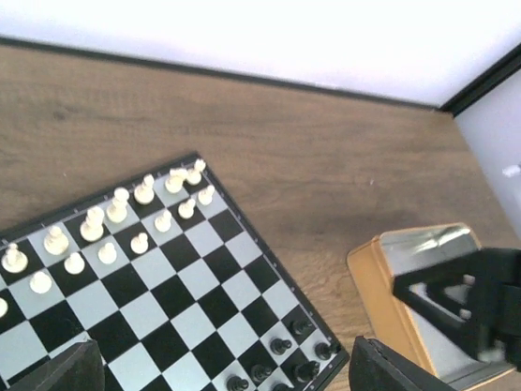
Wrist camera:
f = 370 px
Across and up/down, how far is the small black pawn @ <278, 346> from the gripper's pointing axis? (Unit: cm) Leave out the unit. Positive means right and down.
(5.1, 17.9)
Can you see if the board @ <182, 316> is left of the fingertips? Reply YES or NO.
YES
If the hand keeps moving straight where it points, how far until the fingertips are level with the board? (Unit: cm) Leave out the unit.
19.8
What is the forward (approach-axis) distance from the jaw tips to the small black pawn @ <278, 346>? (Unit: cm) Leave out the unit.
19.9
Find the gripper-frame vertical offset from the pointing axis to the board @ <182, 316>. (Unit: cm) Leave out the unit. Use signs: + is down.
14.2
